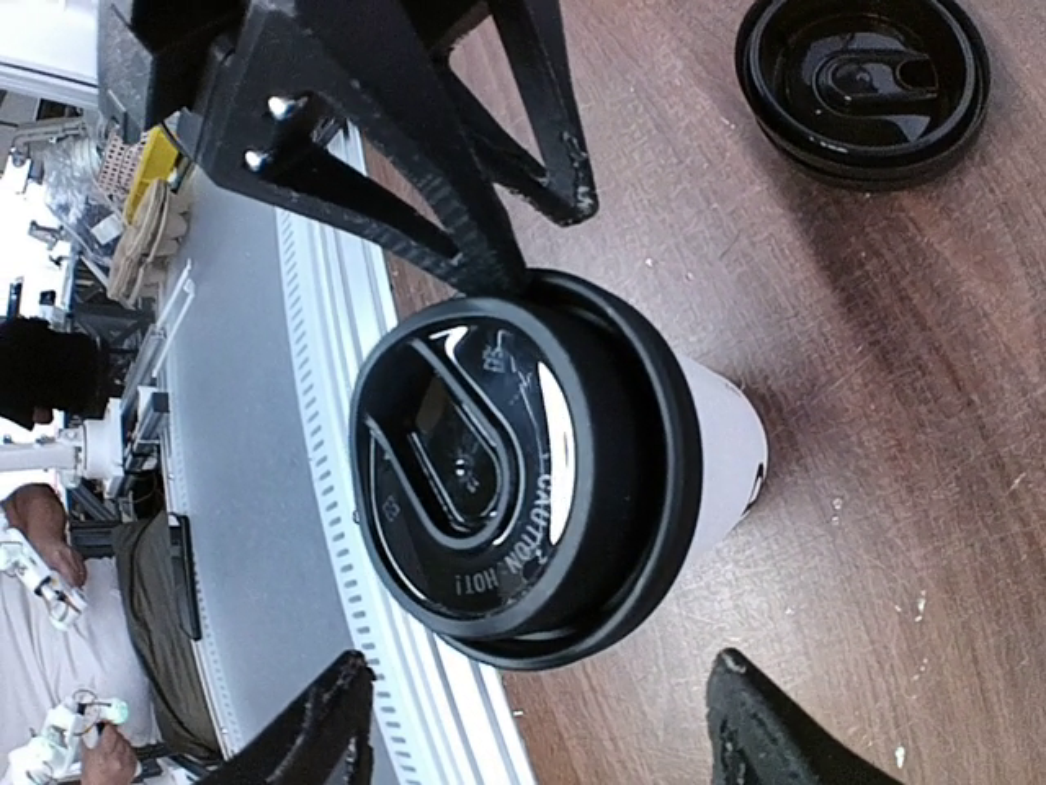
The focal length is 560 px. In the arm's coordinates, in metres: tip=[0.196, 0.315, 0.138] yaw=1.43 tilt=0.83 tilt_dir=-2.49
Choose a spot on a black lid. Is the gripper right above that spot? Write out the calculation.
Black lid: pixel (867, 89)
Going straight down, the gripper lands at: (570, 670)
Gap right in the image ≈ 0.069 m
Gap up in the image ≈ 0.163 m
Image right, in the arm's axes = (cos(yaw), sin(yaw)) = (cos(1.43), sin(1.43)) = (0.140, 0.990)
Image up, in the arm's axes = (-sin(yaw), cos(yaw)) = (-0.990, 0.140)
Move = gap right * image right + gap up * image up = 0.069 * (0.140, 0.990) + 0.163 * (-0.990, 0.140) = (-0.152, 0.091) m
New position = tip + move = (0.196, 0.315) + (-0.152, 0.091) = (0.044, 0.406) m
Distance to move = sqrt((-0.152)^2 + 0.091^2) = 0.177 m
Lined up (within 0.02 m)? 0.177 >= 0.02, so no
